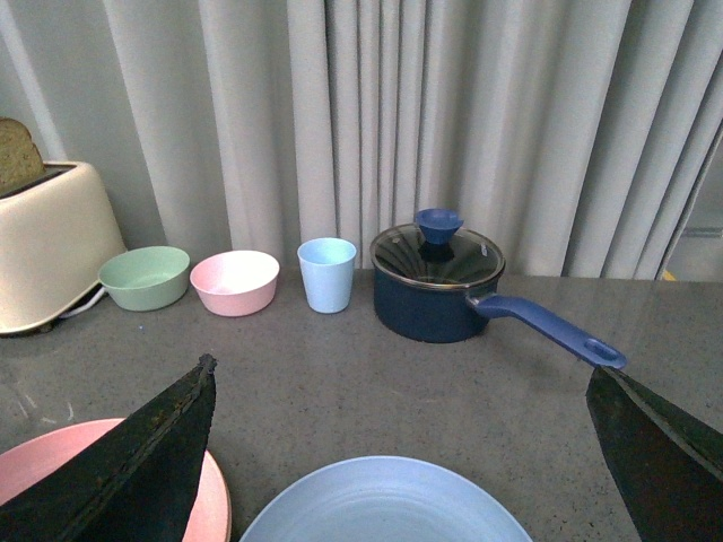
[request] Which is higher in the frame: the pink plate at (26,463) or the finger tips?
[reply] the finger tips
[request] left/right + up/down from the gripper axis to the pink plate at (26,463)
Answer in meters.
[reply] left: 0.287, down: 0.250
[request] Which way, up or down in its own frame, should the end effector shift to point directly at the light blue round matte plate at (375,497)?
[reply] down
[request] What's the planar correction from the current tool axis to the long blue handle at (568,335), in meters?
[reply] right: 0.186, down: 0.190
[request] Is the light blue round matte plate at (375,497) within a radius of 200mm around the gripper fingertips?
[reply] no
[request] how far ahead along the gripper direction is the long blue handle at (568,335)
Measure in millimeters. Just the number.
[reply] 262
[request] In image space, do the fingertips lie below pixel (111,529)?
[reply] no
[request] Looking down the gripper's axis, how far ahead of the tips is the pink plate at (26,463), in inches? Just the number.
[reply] 6.5
